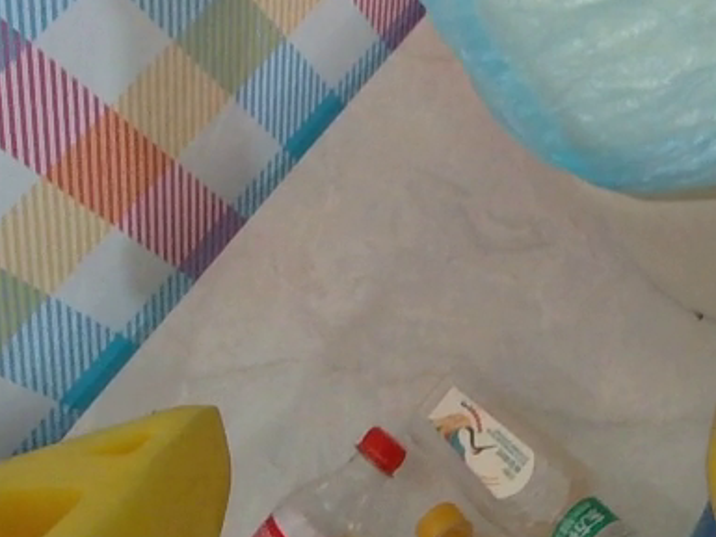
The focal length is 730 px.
Prompt: Would you mind estimating how wide the white label located at (482, 441) is?
Options: 0.7 cm | 3.1 cm | 1.4 cm | 0.3 cm
Response: 3.1 cm

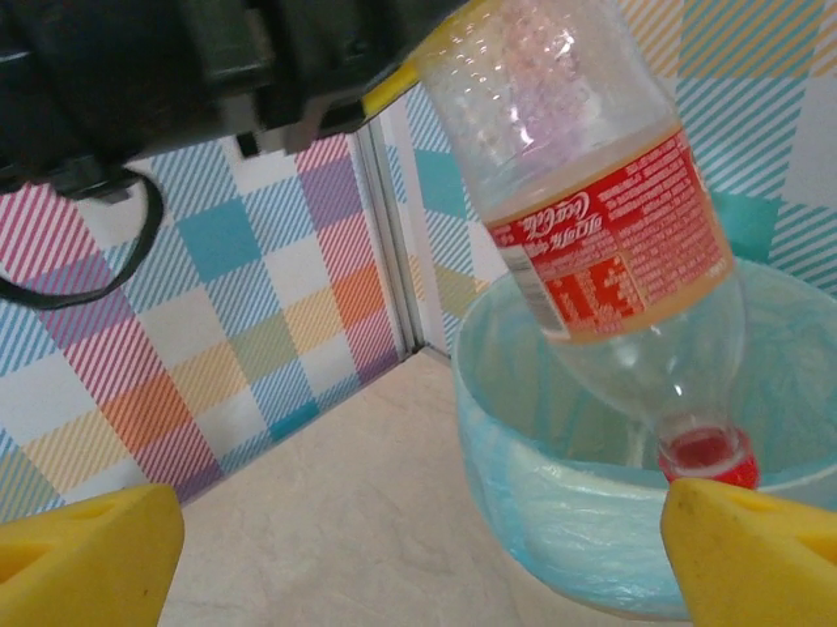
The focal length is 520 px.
Prompt: Would you mind estimating how wide the red label is?
Options: 3.4 cm | 7.7 cm | 5.1 cm | 11.5 cm
Response: 5.1 cm

